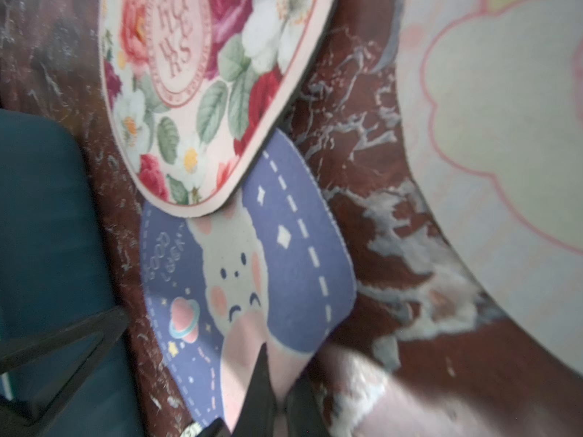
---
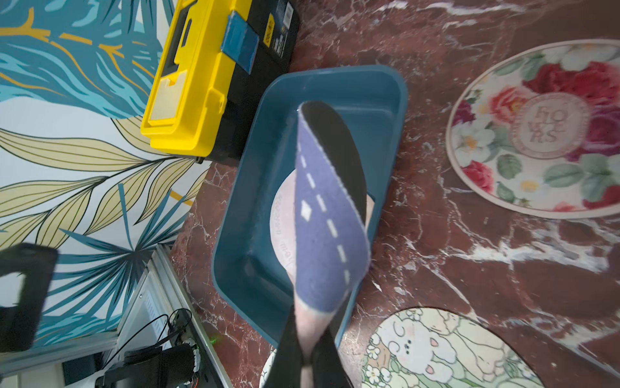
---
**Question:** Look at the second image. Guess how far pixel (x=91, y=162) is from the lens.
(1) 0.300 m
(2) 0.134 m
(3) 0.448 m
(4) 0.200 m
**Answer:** (3) 0.448 m

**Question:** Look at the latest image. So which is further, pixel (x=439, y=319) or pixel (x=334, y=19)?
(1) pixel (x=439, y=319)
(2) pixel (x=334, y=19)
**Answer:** (2) pixel (x=334, y=19)

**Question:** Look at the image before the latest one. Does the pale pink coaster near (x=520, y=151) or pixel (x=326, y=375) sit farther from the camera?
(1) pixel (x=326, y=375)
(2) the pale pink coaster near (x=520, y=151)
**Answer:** (1) pixel (x=326, y=375)

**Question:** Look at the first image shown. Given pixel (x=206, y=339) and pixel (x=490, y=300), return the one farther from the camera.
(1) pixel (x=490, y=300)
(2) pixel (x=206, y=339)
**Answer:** (2) pixel (x=206, y=339)

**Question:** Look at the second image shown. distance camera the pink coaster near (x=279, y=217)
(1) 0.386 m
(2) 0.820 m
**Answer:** (1) 0.386 m

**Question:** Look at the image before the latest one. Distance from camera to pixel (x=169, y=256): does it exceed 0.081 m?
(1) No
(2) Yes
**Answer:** (2) Yes

